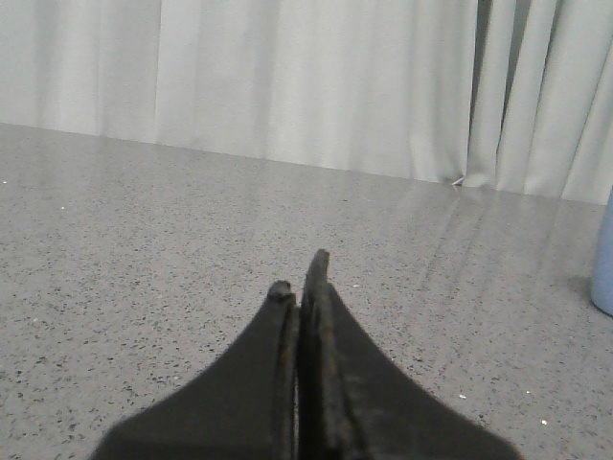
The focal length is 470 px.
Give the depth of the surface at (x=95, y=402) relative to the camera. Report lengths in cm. 22.6cm.
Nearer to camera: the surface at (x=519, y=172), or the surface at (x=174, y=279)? The surface at (x=174, y=279).
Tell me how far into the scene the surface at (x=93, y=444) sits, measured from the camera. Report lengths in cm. 20.3cm.
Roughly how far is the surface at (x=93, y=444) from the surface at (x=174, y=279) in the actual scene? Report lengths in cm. 15.7cm.
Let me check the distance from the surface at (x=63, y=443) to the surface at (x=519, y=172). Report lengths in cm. 78.6cm.
